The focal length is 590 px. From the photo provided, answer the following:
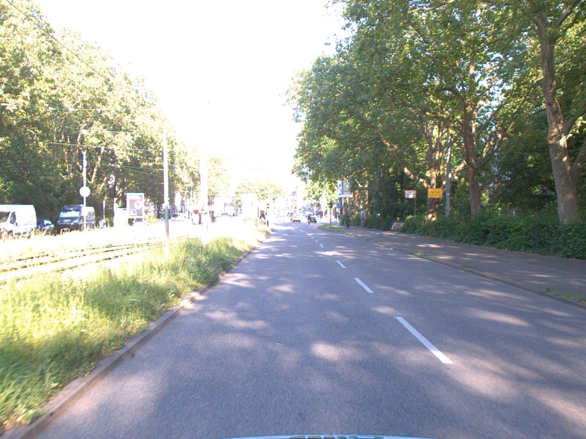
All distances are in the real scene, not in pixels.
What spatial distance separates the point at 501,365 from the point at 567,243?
1642cm

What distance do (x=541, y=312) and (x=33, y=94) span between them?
3717 cm

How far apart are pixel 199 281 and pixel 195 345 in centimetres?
559

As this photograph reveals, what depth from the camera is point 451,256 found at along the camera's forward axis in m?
22.0

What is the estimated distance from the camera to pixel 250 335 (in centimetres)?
758

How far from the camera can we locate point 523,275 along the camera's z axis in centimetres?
1497

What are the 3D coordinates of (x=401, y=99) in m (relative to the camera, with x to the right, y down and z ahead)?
(5.53, -5.83, 30.01)

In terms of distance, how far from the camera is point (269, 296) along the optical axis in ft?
37.5

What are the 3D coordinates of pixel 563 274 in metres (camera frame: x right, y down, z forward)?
(6.89, 1.35, 14.94)

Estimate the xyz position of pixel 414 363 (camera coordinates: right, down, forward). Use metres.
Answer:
(1.29, 1.45, 6.22)

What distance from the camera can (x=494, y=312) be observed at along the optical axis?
9.71m

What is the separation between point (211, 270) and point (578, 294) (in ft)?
24.8

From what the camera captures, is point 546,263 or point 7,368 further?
point 546,263

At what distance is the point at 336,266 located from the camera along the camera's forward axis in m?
18.1

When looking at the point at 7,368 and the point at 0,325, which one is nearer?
the point at 7,368

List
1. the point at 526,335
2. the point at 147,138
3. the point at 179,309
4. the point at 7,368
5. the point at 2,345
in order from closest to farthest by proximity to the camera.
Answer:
the point at 7,368, the point at 2,345, the point at 526,335, the point at 179,309, the point at 147,138

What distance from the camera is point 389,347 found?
694 centimetres

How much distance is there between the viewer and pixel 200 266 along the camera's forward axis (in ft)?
43.1

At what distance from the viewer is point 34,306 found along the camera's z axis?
577 cm

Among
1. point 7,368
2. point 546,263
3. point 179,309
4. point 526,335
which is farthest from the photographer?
point 546,263

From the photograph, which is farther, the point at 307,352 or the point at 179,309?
the point at 179,309

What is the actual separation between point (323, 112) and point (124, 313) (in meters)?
26.3

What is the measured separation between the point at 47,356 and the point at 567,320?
24.4ft
